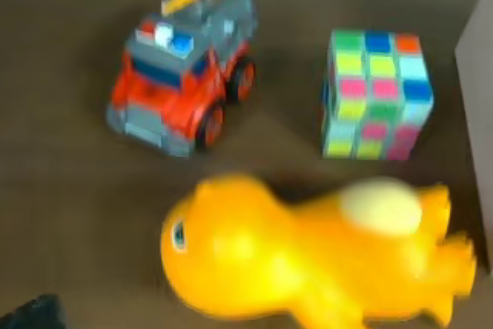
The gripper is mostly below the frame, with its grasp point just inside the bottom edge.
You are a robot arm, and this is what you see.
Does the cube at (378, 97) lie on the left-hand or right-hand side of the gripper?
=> Right
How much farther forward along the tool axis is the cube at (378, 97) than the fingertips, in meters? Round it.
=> 0.19 m
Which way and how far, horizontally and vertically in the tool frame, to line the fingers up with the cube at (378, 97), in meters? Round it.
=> Right 0.04 m / down 0.03 m
